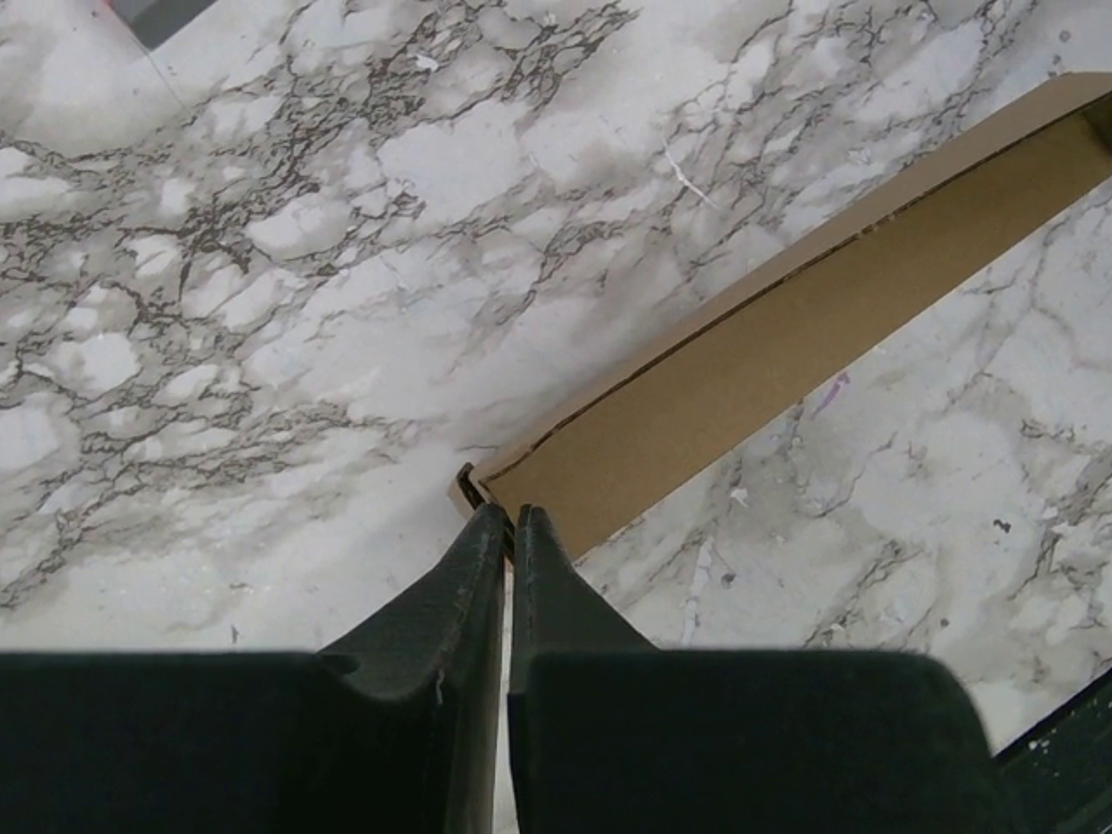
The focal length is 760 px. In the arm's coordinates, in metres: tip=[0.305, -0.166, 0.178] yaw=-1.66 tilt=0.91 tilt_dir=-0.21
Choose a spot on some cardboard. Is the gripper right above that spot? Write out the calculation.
Cardboard: pixel (605, 456)
Going straight down, the gripper lands at: (467, 482)
Offset right in the picture ≈ 0.025 m
Offset up in the picture ≈ 0.013 m
Picture right, in the arm's axes = (cos(yaw), sin(yaw)) = (cos(-1.66), sin(-1.66)) = (-0.089, -0.996)
Picture up, in the arm's axes = (-sin(yaw), cos(yaw)) = (0.996, -0.089)
Move = offset right · picture right + offset up · picture up = 0.025 · (-0.089, -0.996) + 0.013 · (0.996, -0.089) = (0.011, -0.026) m
Target = tip + move = (0.305, -0.166) + (0.011, -0.026) = (0.316, -0.192) m
Length of the move = √(0.011² + (-0.026)²) = 0.028 m
Lined up (within 0.02 m)? 0.028 ≥ 0.02, so no
